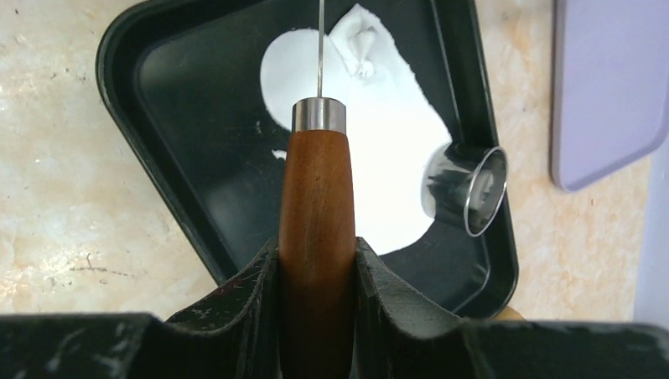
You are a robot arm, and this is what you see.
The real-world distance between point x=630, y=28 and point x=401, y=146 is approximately 31cm.
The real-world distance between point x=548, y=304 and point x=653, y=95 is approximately 28cm.
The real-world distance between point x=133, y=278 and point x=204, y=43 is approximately 15cm.
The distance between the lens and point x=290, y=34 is 22cm.
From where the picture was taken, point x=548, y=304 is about 45cm away.
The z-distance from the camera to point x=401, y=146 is 27cm.
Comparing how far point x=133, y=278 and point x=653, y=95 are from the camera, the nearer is point x=133, y=278.
